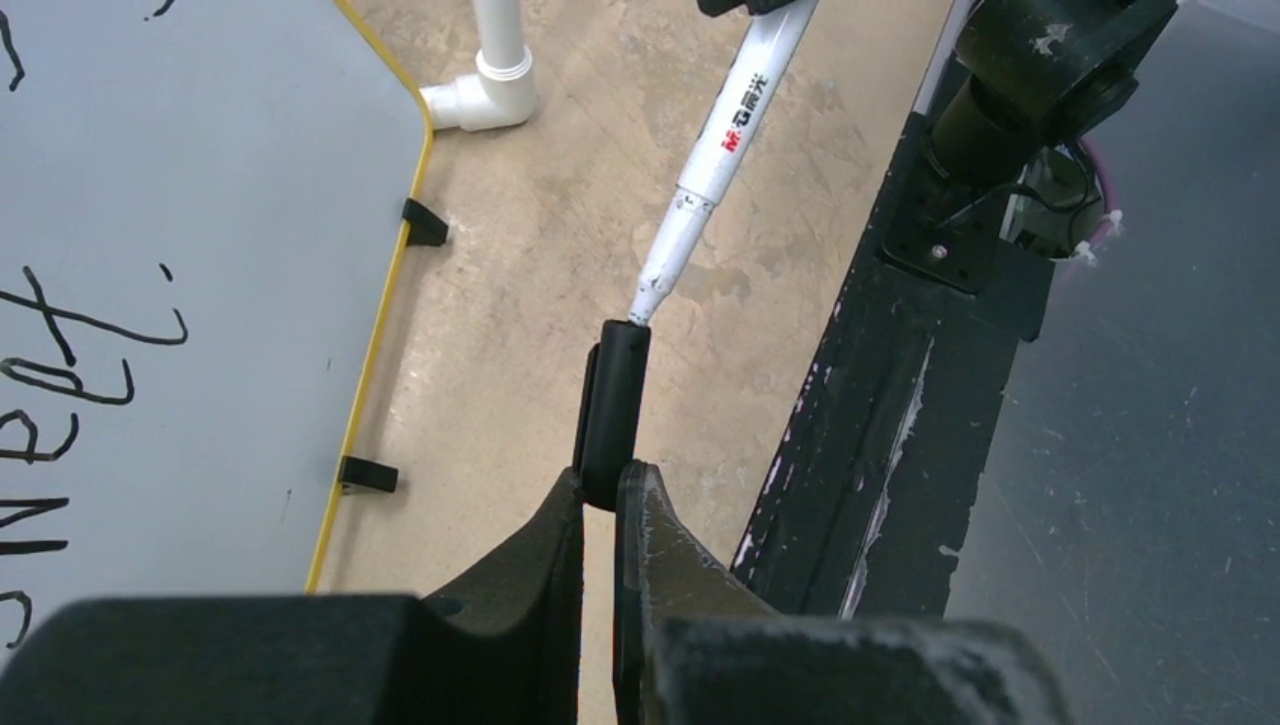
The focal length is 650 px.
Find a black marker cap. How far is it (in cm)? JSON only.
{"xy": [616, 402], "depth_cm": 14.3}
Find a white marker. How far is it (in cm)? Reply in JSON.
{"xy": [725, 150], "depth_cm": 12.6}
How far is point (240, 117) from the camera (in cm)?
26.9
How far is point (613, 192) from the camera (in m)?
0.418
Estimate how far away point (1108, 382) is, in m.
0.397
